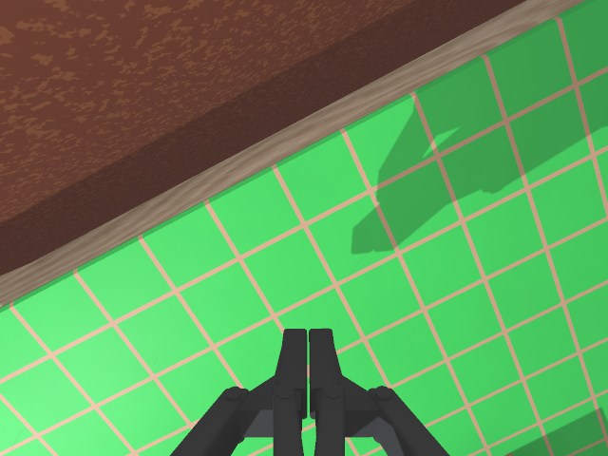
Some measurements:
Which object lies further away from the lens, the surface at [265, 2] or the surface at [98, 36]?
The surface at [265, 2]
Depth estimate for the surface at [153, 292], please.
~6.1 in
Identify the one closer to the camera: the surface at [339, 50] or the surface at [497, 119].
The surface at [497, 119]
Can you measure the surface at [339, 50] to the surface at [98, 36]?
~10.2 in
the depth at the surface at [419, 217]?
~6.2 in
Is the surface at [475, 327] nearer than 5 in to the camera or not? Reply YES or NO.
NO
